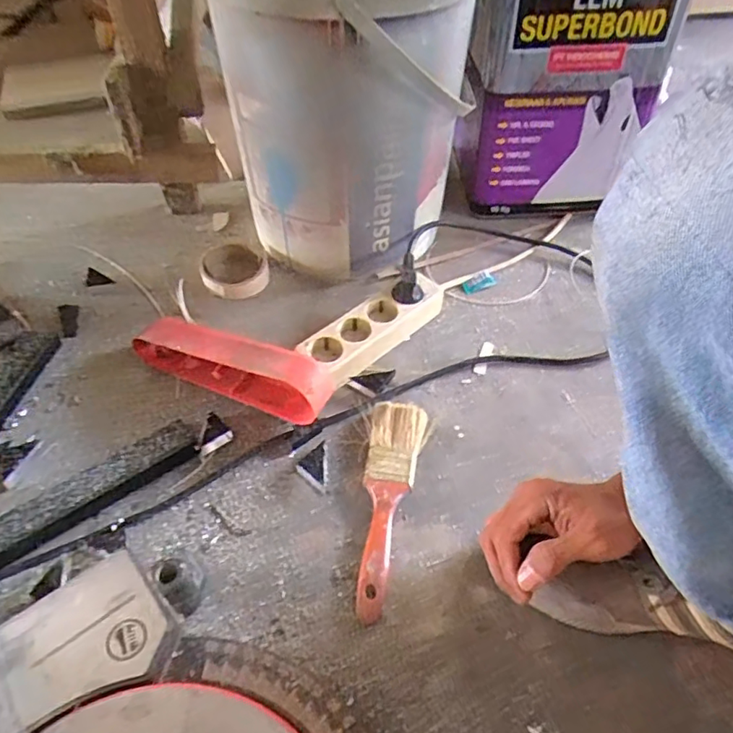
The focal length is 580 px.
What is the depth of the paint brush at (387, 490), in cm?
56.2
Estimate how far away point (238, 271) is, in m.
0.765
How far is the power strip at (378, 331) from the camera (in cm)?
69.3
